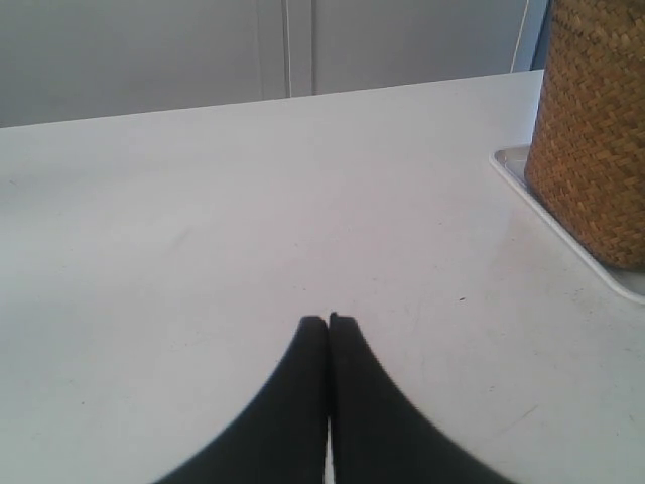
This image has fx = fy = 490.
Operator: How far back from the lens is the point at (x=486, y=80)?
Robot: 82.9 centimeters
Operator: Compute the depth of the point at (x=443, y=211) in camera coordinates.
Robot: 49.7 centimeters
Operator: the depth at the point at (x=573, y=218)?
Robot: 43.9 centimeters
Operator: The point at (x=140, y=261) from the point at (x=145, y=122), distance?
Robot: 31.9 centimeters
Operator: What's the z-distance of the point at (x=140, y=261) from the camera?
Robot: 43.0 centimeters
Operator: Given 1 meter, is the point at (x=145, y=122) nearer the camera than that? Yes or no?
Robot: yes
